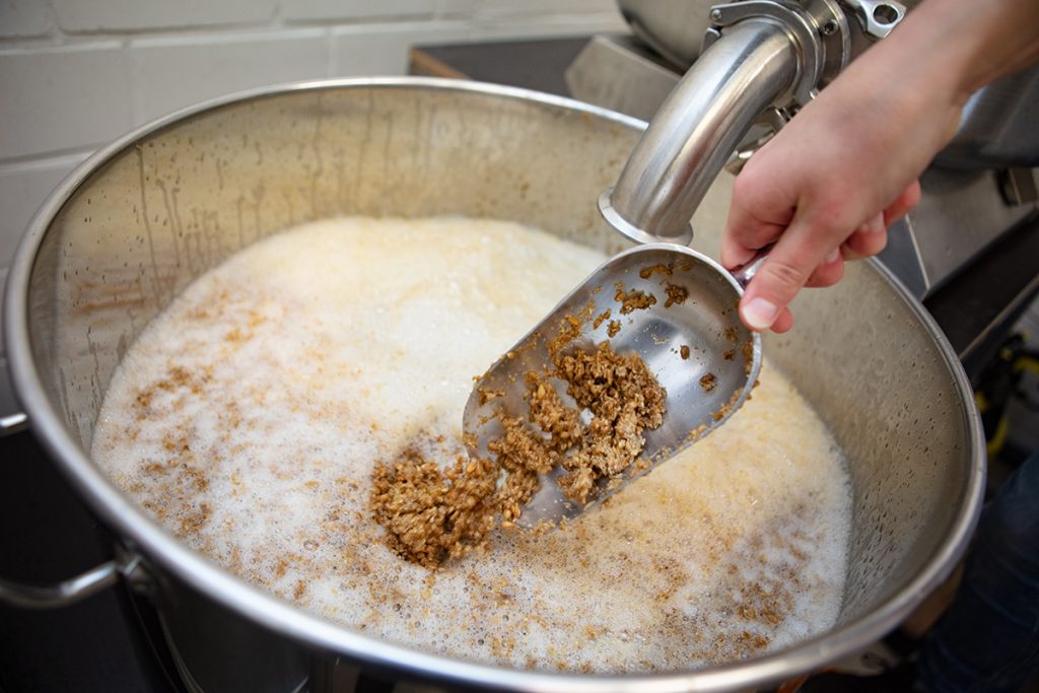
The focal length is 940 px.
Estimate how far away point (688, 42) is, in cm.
71.3
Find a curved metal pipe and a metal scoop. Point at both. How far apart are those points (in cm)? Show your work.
Curved metal pipe: pixel (700, 130), depth ≈ 50.0 cm
Metal scoop: pixel (653, 333), depth ≈ 57.6 cm
Difference in the image plane ≈ 10.7 cm
Depth difference = 57.6 - 50.0 = 7.6 cm
Straight-line distance = √(difference in the image plane² + depth difference²) = √(10.7² + 7.6²) = 13.1 cm
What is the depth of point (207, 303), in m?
0.673
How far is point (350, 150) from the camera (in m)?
0.741
